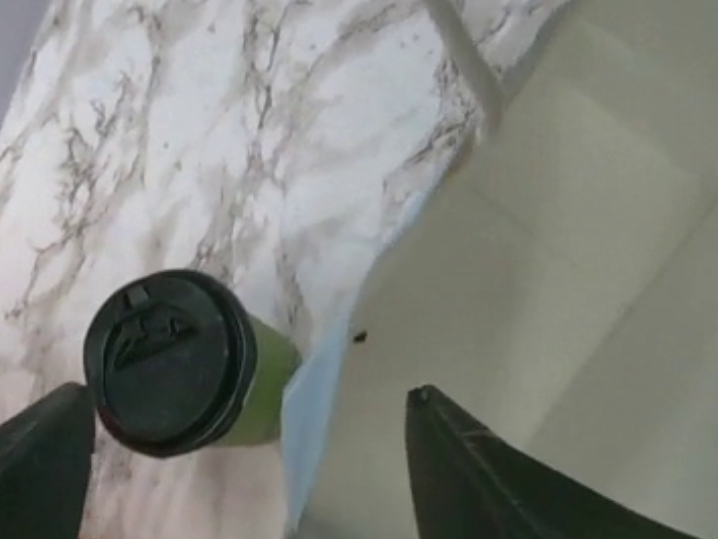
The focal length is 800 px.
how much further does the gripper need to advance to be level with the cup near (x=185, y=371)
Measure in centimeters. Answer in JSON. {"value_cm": 12.7}
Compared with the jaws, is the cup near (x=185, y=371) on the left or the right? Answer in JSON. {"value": "left"}
